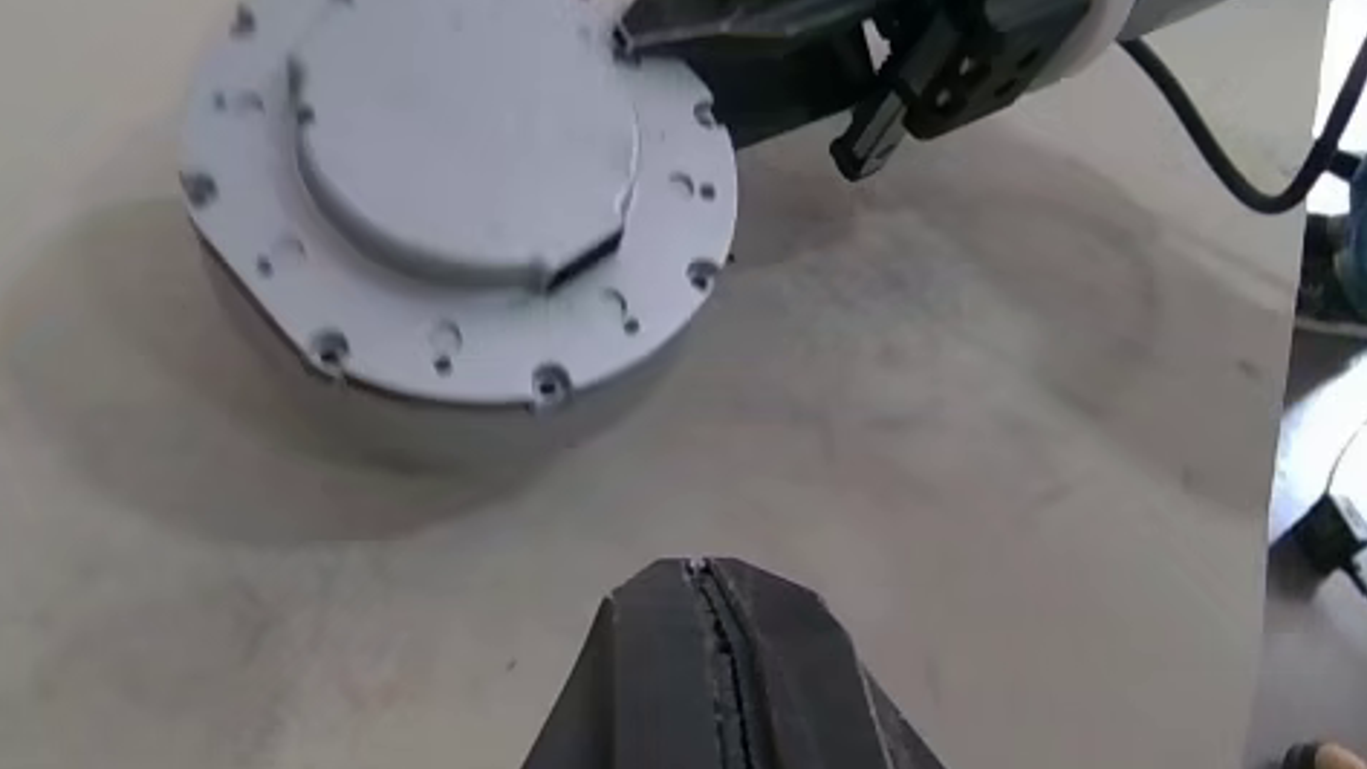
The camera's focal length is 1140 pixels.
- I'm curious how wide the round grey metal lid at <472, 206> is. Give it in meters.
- 0.092 m
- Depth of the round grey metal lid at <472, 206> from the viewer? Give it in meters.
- 0.179 m
